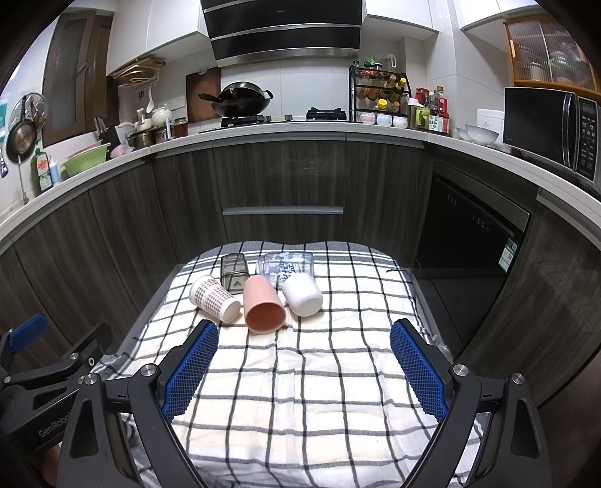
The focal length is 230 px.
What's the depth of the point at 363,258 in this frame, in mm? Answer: Somewhere near 605 mm.
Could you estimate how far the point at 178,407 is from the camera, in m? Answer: The point at 178,407 sits about 0.064 m away.
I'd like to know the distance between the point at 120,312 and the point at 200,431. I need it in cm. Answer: approx 87.0 cm
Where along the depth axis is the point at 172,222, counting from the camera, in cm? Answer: About 113.7 cm.
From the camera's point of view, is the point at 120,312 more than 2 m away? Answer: no
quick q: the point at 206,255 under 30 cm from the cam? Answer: no
